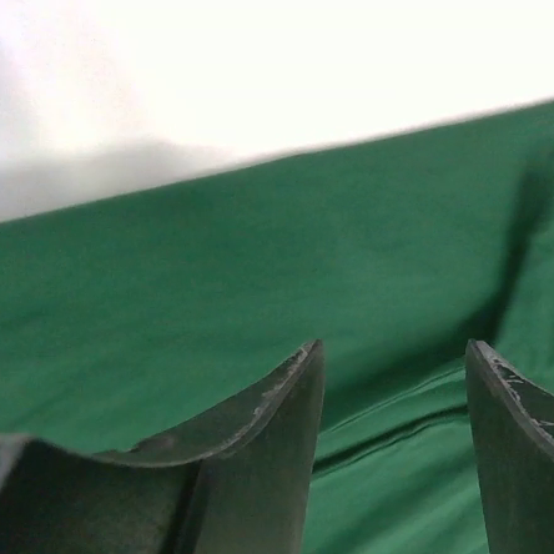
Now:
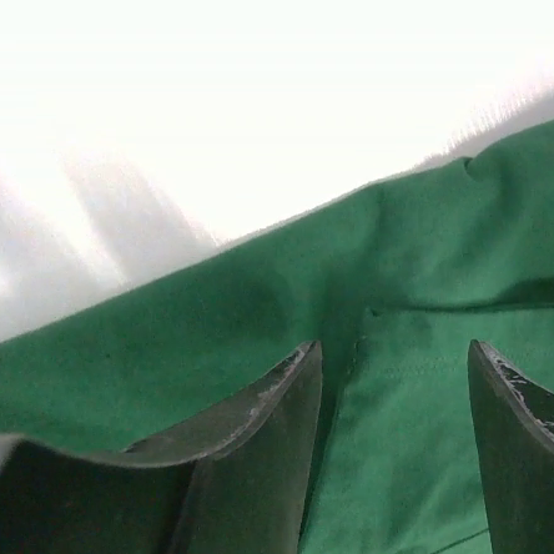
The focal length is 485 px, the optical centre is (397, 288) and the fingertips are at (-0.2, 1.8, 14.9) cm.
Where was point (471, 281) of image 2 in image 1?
out of view
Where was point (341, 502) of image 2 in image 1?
[524, 321]
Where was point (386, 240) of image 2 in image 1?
out of view
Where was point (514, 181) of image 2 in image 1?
out of view
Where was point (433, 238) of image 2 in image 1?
out of view
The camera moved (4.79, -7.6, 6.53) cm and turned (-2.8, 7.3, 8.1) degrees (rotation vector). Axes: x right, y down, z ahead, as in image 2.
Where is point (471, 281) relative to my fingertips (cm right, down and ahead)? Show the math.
In image 1: out of view, so can't triangulate
Depth by eye ≈ 17.5 cm
Right of the camera = (x - centre x) · depth / focal length = (471 - 397) · 17.5 / 485 = 2.7 cm
Down from the camera = (y - centre y) · depth / focal length = (281 - 288) · 17.5 / 485 = -0.3 cm
Offset = (right, down, depth) - fingertips = (2.7, -0.3, 17.5) - (-0.2, 1.8, 14.9) = (2.9, -2.1, 2.6) cm
Would the fingertips close on that exact spot? no
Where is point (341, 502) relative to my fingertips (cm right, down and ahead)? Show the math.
In image 1: (524, 321)
Lens distortion: small
Corrected for the turn = (524, 321) rotated by (2.8, -7.3, -8.1) degrees = (461, 283)
Disparity in y = 283 - 502 = -219 px
Pixels from centre = 283 - 288 = -5 px
Depth = (focal length · move down - pixels from centre · move ahead) / disparity = (485 · (-7.6) - (-5) · 6.53) / (-219) = (-3686 - (-32.65)) / (-219) = -3653.35 / (-219) = 16.7 cm
Right of the camera = (x - centre x) · depth / focal length = (341 - 397) · 16.7 / 485 = -1.9 cm
Down from the camera = (y - centre y) · depth / focal length = (502 - 288) · 16.7 / 485 = 7.4 cm
Offset = (right, down, depth) - fingertips = (-1.9, 7.4, 16.7) - (-0.2, 1.8, 14.9) = (-1.7, 5.6, 1.8) cm
Would the fingertips close on that exact spot? no
